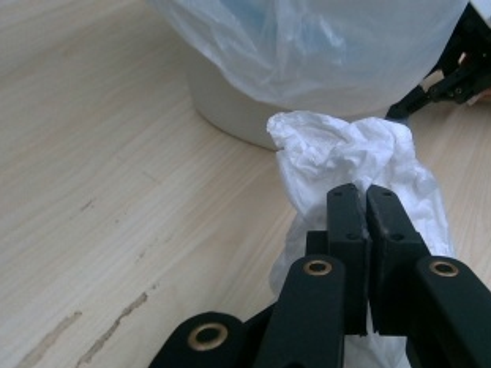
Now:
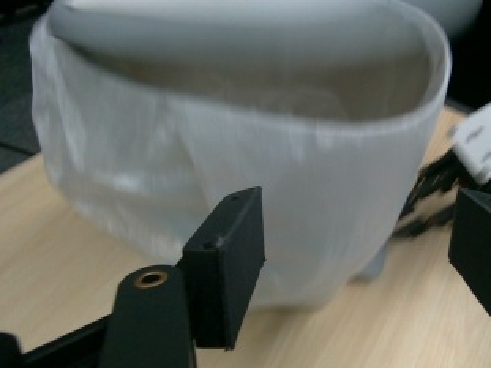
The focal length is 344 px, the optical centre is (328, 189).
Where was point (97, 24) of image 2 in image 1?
out of view
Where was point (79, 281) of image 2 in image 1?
[76, 113]
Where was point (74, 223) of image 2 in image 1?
[66, 58]
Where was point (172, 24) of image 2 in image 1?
out of view
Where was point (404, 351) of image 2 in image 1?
hidden
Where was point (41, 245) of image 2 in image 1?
[28, 74]
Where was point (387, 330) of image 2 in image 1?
hidden
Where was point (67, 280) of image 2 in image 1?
[62, 110]
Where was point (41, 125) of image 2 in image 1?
out of view
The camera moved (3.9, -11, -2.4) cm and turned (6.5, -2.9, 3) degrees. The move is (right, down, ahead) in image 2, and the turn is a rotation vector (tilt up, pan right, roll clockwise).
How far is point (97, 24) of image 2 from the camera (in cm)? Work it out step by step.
In image 1: out of view, so can't triangulate
Estimated depth ≈ 18.3 cm
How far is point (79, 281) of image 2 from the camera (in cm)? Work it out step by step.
In image 1: (76, 113)
Lens distortion: small
With the camera's turn undone = (76, 113) rotated by (-6.5, 2.9, -3) degrees = (103, 167)
Shift in y = 167 - 281 = -114 px
Pixels from centre = 167 - 189 = -22 px
Depth = (focal length · move down - pixels from centre · move ahead) / shift = (344 · (-11) - (-22) · (-2.4)) / (-114) = (-3784 - 52.8) / (-114) = -3836.8 / (-114) = 33.7 cm
